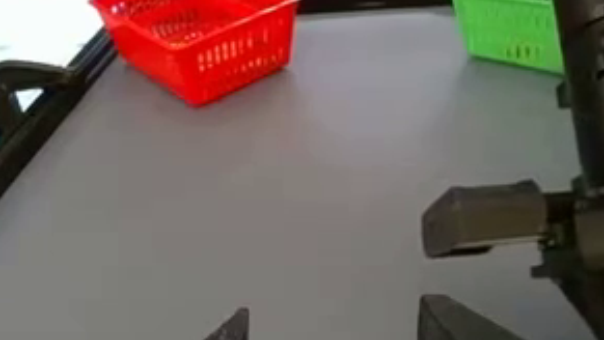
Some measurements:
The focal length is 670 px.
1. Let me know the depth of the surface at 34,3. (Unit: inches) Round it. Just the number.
127
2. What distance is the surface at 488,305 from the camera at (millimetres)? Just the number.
312
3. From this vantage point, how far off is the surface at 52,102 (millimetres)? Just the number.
510
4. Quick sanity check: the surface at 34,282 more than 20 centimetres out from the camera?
Yes
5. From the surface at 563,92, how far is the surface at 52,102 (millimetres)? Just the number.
372
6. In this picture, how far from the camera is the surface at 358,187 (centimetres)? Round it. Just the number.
40
